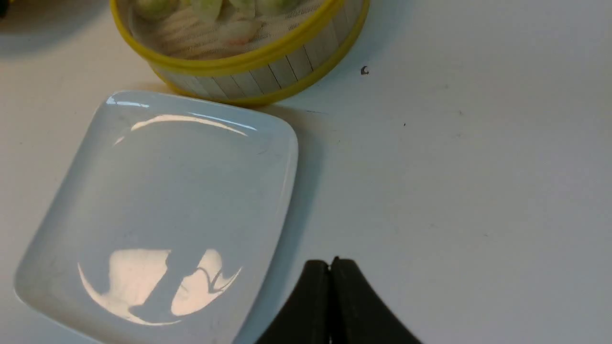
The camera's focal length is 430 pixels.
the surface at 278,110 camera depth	432 millimeters
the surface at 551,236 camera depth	333 millimeters
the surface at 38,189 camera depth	463 millimeters
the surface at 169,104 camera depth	449 millimeters
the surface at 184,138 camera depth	440 millimeters
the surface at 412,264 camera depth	347 millimeters
